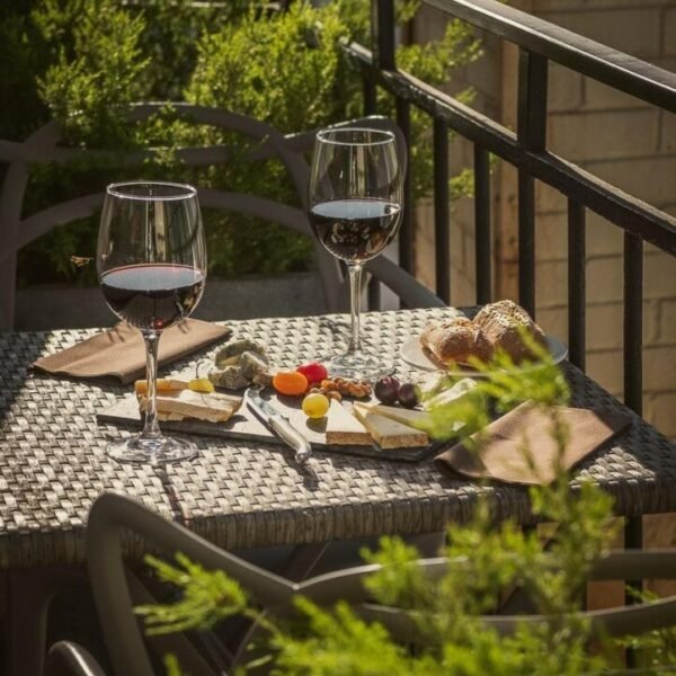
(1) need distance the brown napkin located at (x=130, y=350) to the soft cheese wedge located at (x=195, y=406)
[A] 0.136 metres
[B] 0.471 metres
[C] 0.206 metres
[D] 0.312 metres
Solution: C
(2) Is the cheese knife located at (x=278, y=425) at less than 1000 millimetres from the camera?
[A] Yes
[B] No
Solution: B
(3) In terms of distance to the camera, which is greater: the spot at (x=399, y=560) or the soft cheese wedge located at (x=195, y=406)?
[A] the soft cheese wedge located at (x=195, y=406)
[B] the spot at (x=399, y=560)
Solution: A
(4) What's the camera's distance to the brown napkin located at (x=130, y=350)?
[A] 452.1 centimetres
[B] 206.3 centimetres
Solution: B
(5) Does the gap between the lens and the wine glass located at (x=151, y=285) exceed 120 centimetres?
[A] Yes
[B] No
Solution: A
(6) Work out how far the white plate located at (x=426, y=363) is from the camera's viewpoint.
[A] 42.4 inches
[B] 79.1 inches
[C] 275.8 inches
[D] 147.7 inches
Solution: B
